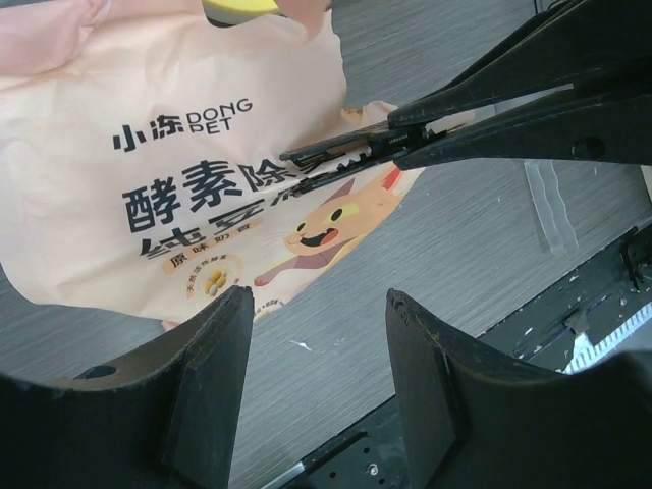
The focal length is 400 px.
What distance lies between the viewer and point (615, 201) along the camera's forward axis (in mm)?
518

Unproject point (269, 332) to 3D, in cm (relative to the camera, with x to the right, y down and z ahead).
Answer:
(-5.3, 7.9, 36.9)

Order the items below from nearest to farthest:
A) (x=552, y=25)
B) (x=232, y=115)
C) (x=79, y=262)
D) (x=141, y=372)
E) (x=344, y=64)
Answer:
(x=141, y=372)
(x=552, y=25)
(x=79, y=262)
(x=232, y=115)
(x=344, y=64)

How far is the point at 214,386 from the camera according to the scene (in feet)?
0.317

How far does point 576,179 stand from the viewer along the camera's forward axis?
0.492 metres

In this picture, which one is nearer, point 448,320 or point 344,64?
point 344,64

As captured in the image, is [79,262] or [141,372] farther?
[79,262]

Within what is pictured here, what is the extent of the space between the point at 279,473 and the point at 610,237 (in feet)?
1.624

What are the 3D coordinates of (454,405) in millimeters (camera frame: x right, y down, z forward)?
(23, 29, 72)

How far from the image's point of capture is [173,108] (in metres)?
0.184

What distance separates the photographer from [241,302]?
12.9cm

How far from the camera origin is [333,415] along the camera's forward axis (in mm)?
395

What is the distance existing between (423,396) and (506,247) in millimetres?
411

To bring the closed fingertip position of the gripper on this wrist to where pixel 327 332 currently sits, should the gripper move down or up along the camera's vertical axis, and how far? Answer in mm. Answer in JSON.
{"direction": "down", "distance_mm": 65}

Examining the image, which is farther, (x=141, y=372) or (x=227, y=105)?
(x=227, y=105)

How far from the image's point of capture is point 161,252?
0.593 ft

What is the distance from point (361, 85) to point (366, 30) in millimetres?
54

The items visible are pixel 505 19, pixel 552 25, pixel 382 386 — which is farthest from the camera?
pixel 505 19

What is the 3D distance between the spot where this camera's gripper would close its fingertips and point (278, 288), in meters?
0.138

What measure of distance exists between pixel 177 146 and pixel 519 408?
173 mm

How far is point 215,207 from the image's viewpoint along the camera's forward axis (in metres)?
0.172

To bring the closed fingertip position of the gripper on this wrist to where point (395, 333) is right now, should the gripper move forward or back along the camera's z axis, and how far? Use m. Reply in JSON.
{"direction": "back", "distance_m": 0.023}

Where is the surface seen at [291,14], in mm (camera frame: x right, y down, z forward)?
(-17, -110, 188)

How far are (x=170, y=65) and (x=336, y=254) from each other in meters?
0.171

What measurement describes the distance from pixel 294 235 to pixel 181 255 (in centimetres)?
7.2

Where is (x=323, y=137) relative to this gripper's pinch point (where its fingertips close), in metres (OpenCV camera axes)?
(0.002, -0.073, 0.050)

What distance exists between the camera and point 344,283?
1.287 feet
